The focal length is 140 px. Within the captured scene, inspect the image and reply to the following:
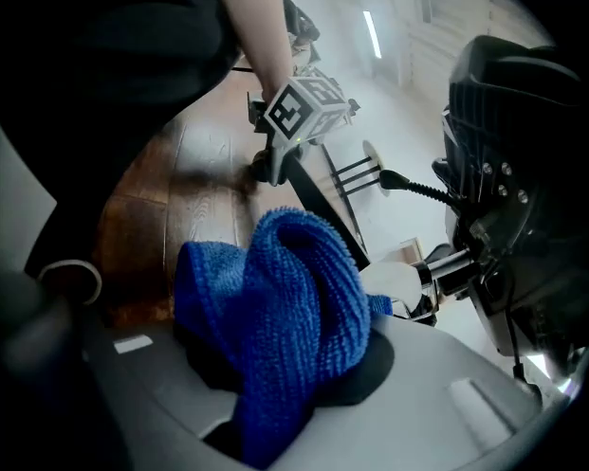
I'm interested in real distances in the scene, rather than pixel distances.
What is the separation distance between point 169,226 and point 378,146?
327.4cm

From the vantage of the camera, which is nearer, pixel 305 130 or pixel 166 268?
pixel 166 268

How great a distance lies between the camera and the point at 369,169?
2.04 meters

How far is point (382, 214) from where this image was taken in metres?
2.34

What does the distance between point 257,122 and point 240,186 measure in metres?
0.11

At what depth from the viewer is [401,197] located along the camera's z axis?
2184mm

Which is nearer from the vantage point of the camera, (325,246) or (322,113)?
(325,246)

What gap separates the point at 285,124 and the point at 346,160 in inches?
115.27

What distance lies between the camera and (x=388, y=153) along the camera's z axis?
222.2 cm

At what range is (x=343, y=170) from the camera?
8.039 ft

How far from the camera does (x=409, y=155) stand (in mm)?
2062

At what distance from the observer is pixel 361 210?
2.50 metres

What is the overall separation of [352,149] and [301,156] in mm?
2942

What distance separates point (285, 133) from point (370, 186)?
108.80 inches

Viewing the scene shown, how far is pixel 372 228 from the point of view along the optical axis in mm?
2434

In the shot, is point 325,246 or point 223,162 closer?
point 325,246

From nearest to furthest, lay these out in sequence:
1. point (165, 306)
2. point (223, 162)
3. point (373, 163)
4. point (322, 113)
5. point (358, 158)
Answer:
point (165, 306), point (322, 113), point (223, 162), point (373, 163), point (358, 158)

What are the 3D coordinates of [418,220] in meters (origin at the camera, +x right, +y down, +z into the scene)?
(2.188, -0.248, 2.076)

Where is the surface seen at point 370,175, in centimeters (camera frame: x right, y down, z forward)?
(138.8, -107.8, 233.1)

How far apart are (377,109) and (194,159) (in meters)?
3.81

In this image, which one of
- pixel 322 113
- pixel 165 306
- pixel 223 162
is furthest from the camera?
pixel 223 162

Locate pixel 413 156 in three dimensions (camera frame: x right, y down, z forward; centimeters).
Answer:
(223.0, -144.7, 203.3)

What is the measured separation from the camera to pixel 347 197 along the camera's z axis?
2545 millimetres
